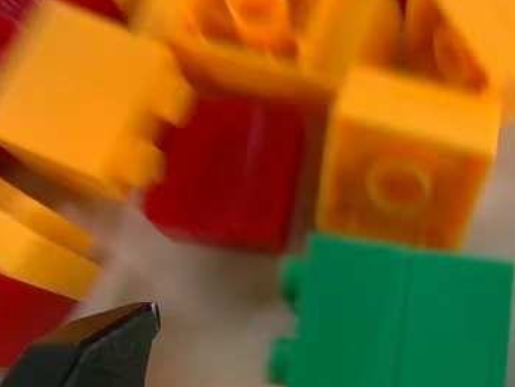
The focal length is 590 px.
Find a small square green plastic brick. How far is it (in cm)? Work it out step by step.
Pixel: (337, 368)
Endpoints: (297, 320), (401, 334)
Size in pixels = sqrt((401 - 297)**2 + (334 - 320)**2) = 105 px
Actual size ~ 1.8 cm
Depth = focal length * actual size / size in pixels = 590 * 1.8 / 105 = 10.1 cm
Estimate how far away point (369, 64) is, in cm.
12.3
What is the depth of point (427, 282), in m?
0.10
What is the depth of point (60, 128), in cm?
11.2
